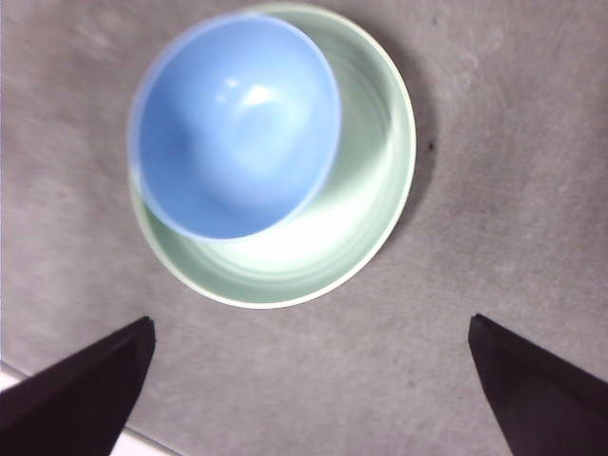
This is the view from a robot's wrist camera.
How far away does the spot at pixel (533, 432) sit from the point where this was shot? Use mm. 93 mm.
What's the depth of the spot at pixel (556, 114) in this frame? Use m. 0.253 m.
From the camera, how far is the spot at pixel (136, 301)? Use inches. 13.1 in.
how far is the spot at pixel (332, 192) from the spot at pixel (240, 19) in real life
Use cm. 12.1 cm.
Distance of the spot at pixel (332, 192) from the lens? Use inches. 11.5 in.
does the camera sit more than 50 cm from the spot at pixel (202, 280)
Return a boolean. False
